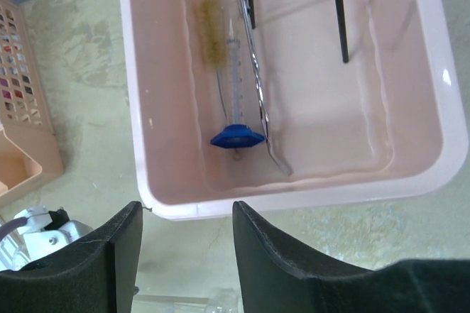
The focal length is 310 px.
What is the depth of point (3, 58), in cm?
46.6
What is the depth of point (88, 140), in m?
0.466
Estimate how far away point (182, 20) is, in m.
0.353
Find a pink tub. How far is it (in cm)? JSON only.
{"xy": [369, 128], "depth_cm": 30.3}
